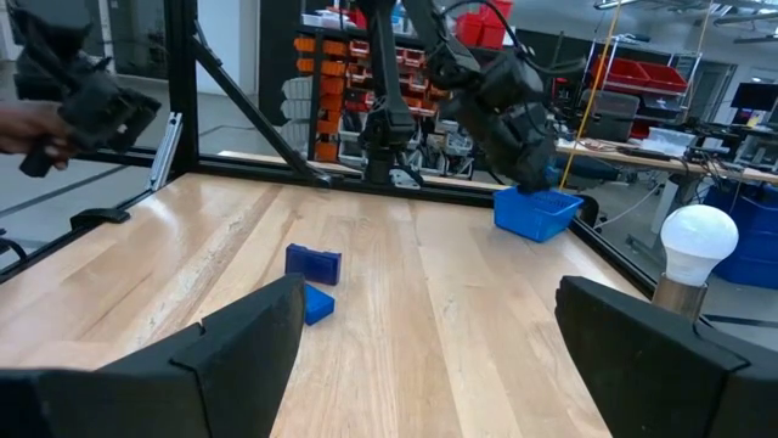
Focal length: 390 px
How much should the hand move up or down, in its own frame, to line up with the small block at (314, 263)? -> It's 6 inches down in the gripper's frame.
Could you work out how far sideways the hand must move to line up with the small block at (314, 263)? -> About 4 inches to the left, I think.
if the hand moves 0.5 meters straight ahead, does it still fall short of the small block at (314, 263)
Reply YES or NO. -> NO
